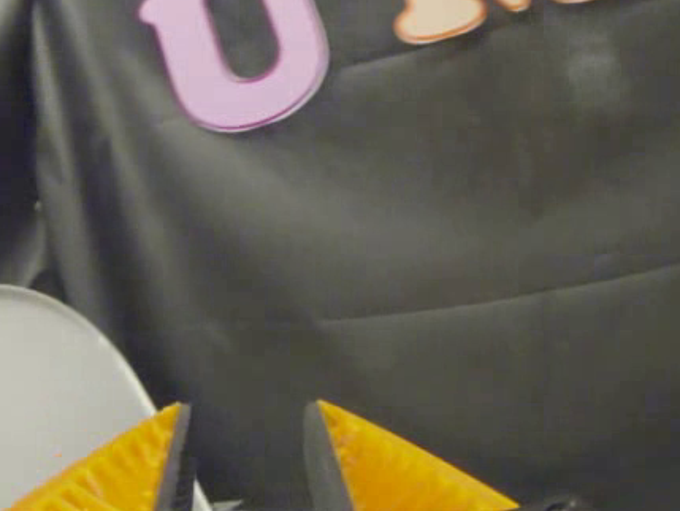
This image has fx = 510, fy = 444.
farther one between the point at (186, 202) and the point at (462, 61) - The point at (186, 202).
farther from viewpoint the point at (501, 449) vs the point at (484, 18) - The point at (501, 449).
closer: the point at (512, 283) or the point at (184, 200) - The point at (512, 283).
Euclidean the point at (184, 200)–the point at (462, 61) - 50 cm.
